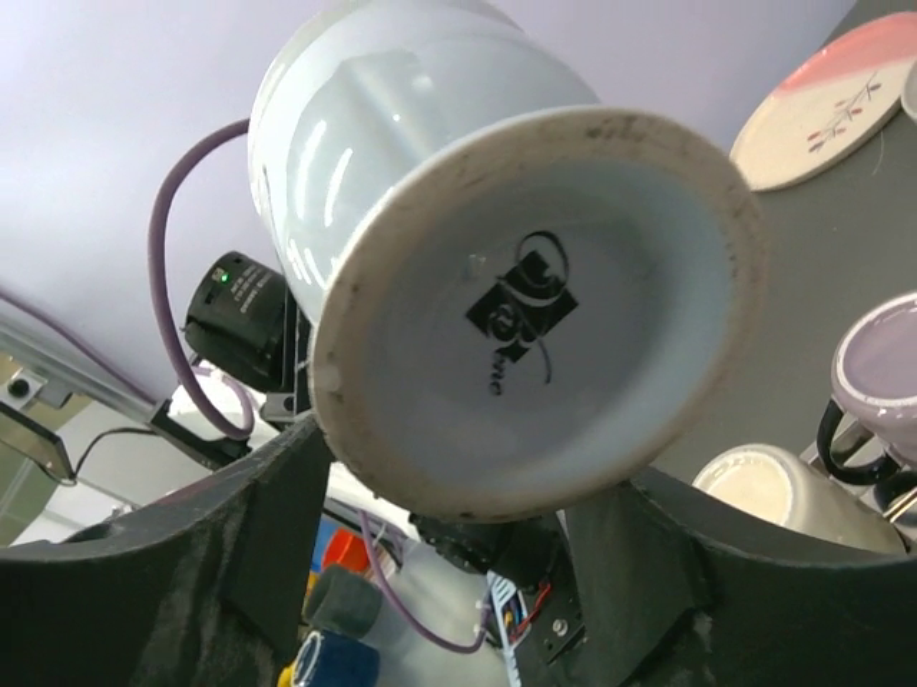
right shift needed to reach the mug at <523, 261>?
Yep
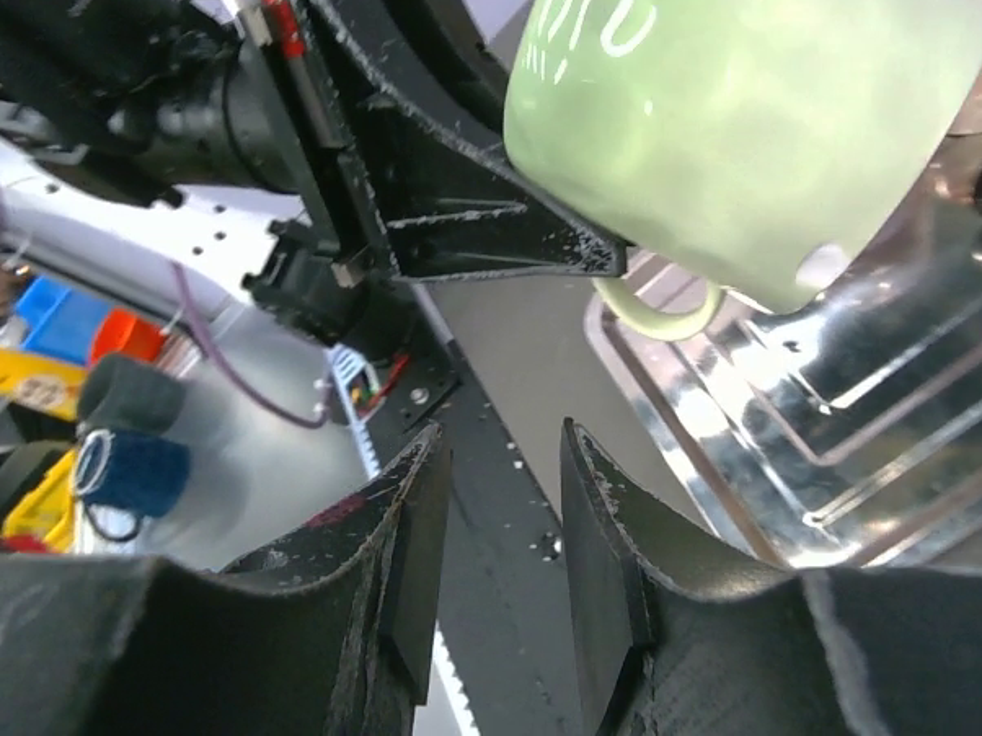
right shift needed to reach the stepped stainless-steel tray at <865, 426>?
Yep
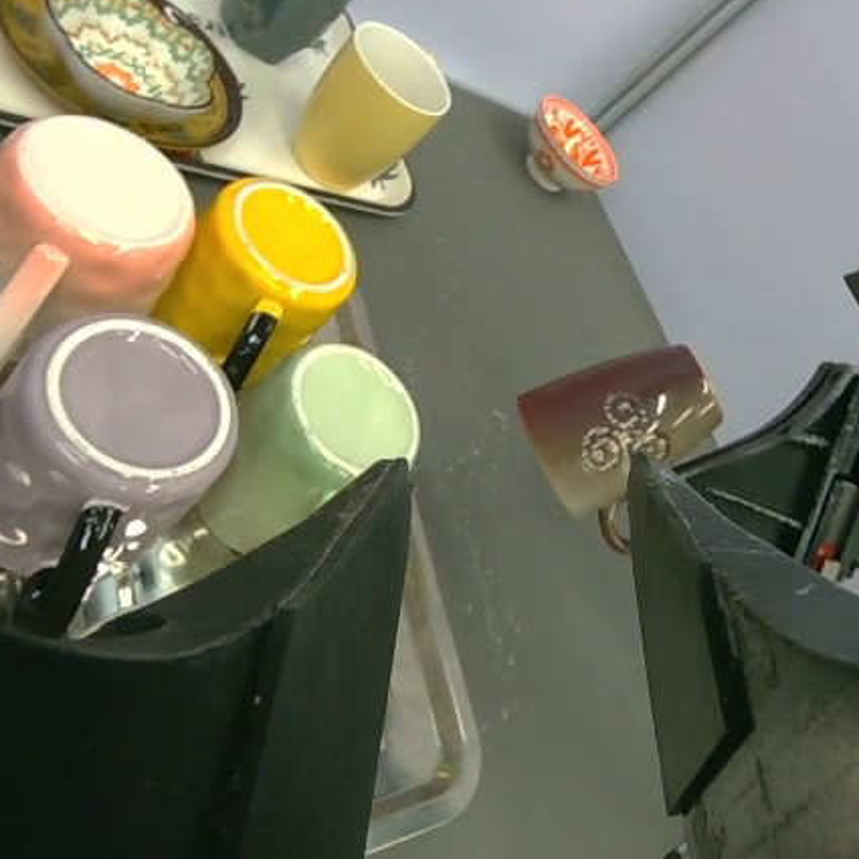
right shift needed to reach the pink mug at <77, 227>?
Nope
